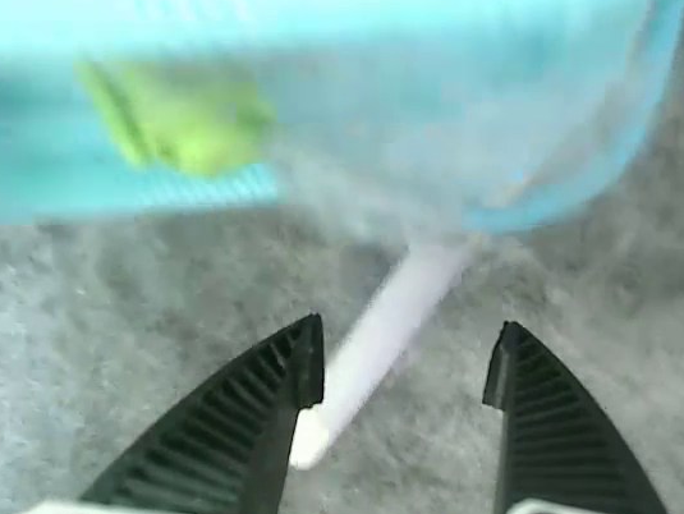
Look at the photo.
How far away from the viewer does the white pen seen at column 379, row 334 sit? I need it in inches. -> 5.6 inches
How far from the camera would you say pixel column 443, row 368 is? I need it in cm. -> 14.4 centimetres
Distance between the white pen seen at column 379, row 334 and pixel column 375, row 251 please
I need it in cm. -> 2.1 centimetres
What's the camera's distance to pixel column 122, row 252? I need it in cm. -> 15.0 centimetres
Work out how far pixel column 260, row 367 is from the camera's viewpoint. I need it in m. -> 0.112 metres
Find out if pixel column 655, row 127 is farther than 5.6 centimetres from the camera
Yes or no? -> yes
